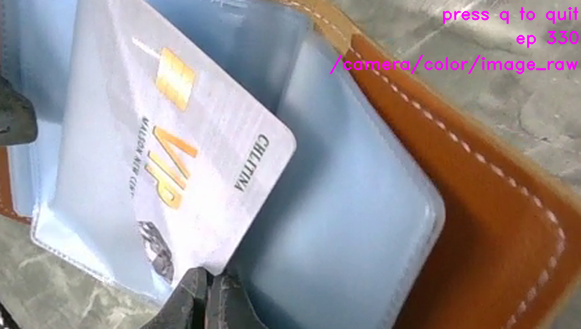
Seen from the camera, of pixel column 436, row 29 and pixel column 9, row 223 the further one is pixel column 9, row 223.
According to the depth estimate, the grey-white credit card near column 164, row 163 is five inches from the camera.
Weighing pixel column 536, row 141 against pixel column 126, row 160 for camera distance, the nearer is pixel column 536, row 141.
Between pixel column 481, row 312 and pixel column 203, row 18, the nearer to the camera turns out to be pixel column 481, row 312.
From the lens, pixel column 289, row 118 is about four inches away.
